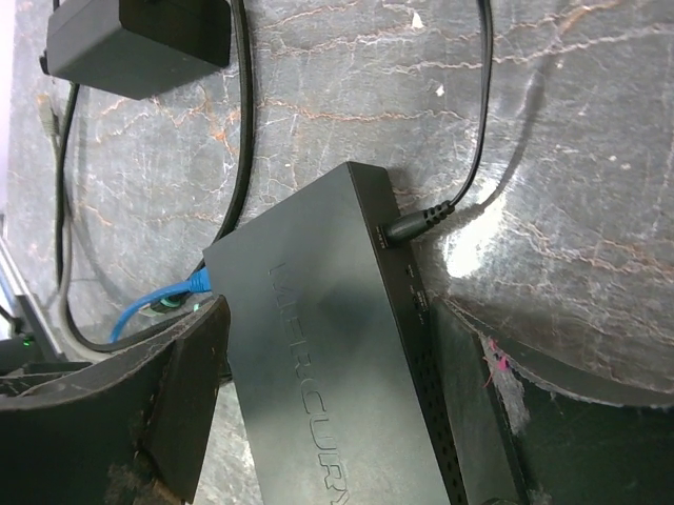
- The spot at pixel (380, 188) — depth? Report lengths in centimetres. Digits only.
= 15.6
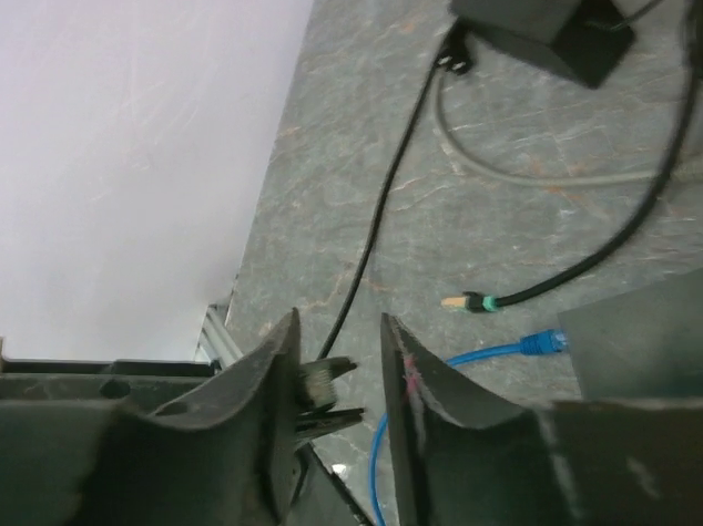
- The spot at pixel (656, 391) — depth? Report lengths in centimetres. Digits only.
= 19.6
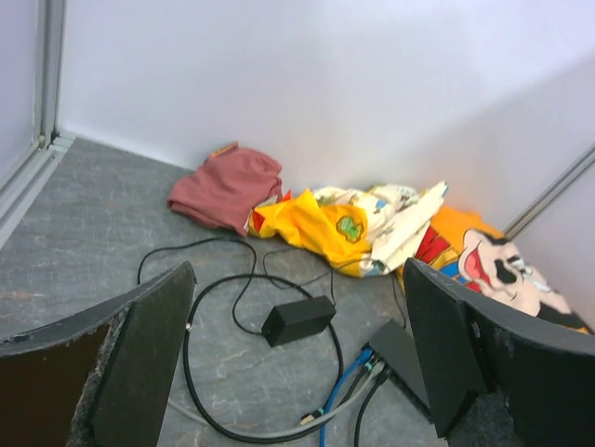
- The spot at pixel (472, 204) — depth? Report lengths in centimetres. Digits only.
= 100.9
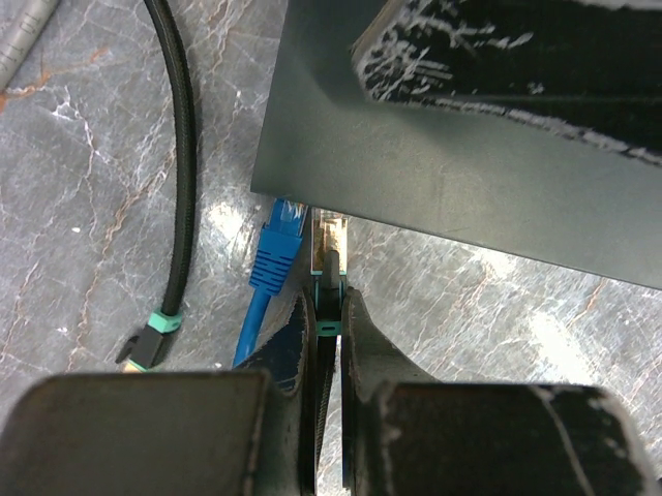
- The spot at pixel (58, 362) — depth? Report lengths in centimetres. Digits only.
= 15.2
